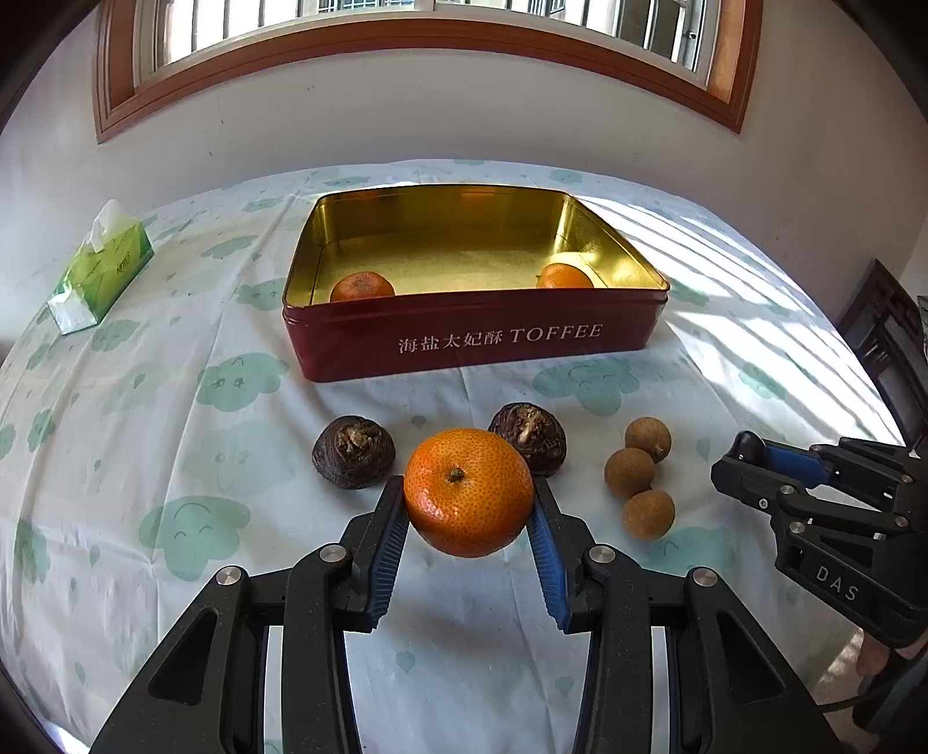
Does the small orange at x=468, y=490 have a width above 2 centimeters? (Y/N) Y
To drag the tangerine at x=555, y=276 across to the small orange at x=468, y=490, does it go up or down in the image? down
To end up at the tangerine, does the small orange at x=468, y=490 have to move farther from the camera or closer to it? farther
